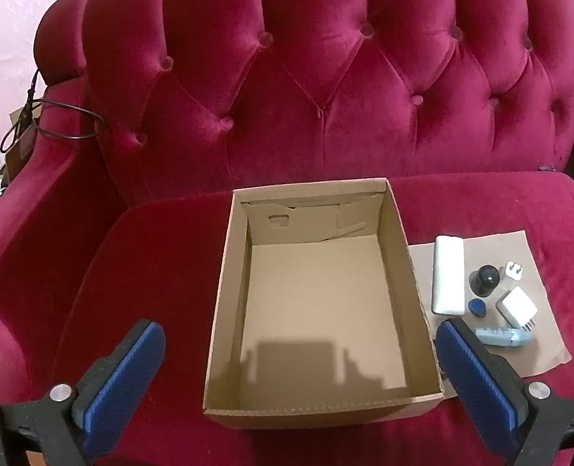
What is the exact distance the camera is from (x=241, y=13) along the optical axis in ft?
1.547

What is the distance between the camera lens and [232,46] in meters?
0.502

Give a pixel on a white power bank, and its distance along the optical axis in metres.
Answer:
(447,275), 0.425 metres

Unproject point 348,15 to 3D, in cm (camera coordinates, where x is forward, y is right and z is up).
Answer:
(47.3, 10.5, 37.8)

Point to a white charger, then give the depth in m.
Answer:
(516,309), 0.365 m

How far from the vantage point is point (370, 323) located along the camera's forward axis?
0.414m

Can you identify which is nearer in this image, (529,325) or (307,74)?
(529,325)

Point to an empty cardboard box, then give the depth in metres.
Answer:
(229, 285), 0.372 metres

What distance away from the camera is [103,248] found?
573mm

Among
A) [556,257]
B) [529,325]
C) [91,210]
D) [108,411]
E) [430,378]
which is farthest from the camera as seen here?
[91,210]

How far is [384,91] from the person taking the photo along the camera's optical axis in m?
0.523

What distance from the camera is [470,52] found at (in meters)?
0.472

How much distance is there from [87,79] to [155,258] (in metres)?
0.393

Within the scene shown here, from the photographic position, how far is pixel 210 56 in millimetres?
512

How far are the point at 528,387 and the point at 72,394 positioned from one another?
120 millimetres

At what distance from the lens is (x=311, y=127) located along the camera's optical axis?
1.849 ft

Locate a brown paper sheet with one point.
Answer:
(542, 338)

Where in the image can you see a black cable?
(54, 115)

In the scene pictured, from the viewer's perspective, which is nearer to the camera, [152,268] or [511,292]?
[511,292]

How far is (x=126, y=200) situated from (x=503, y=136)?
2.716ft

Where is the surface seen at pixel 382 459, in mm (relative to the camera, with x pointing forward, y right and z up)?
(295, 105, -257)

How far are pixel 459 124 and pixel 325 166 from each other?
11.09 inches
